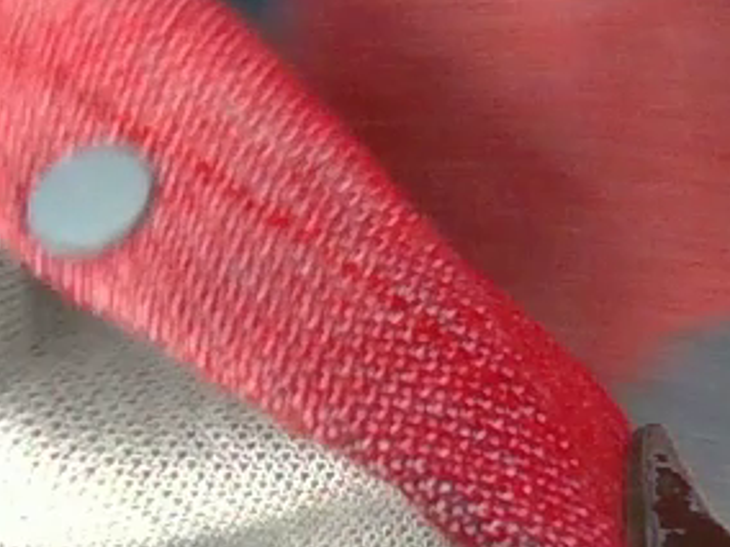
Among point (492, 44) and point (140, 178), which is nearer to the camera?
point (140, 178)

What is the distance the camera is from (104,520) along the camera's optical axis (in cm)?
12.5

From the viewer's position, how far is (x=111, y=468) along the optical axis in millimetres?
125

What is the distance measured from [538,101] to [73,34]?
0.08m

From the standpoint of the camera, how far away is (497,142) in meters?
0.18

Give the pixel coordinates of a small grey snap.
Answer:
[91,199]

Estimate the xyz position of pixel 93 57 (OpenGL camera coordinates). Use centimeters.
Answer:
(-2.8, 2.3, -12.9)

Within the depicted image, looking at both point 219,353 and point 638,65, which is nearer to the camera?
point 219,353

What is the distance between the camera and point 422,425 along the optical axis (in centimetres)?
10.7

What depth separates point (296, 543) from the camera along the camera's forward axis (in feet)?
0.39

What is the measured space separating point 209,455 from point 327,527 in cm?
1.5

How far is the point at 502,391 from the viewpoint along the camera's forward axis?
108mm

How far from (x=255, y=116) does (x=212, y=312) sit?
21 millimetres

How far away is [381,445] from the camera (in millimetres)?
108

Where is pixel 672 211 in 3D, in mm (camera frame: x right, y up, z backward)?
(48, 10, -172)

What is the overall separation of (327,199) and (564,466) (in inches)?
1.42

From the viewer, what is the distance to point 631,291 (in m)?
0.17
